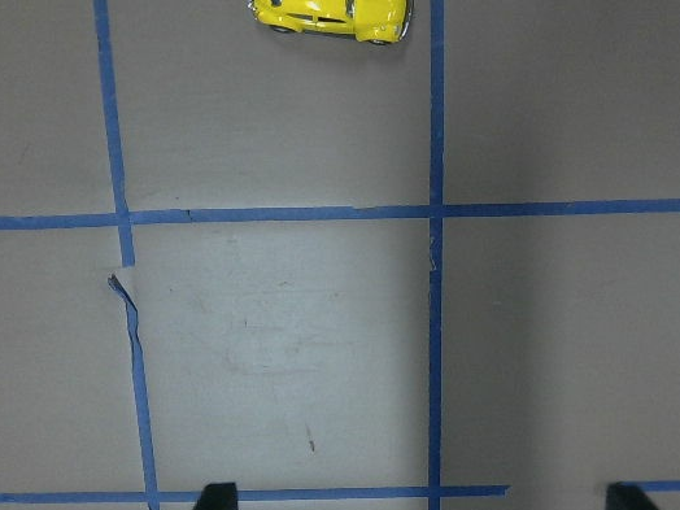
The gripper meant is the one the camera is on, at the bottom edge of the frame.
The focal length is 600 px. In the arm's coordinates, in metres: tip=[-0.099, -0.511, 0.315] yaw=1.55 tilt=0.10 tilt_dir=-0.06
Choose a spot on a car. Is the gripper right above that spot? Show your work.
Car: at (362, 4)
Going straight down, the gripper lands at: (387, 273)
Offset right in the image ≈ -0.016 m
Offset up in the image ≈ 0.193 m
Image right, in the arm's axes = (cos(yaw), sin(yaw)) = (cos(1.55), sin(1.55)) = (0.021, 1.000)
Image up, in the arm's axes = (-sin(yaw), cos(yaw)) = (-1.000, 0.021)
Move = offset right × image right + offset up × image up = -0.016 × (0.021, 1.000) + 0.193 × (-1.000, 0.021) = (-0.193, -0.012) m
New position = tip + move = (-0.099, -0.511) + (-0.193, -0.012) = (-0.292, -0.523) m
Distance to move = √((-0.193)² + (-0.012)²) = 0.193 m
Lined up (within 0.02 m)? 0.193 ≥ 0.02, so no
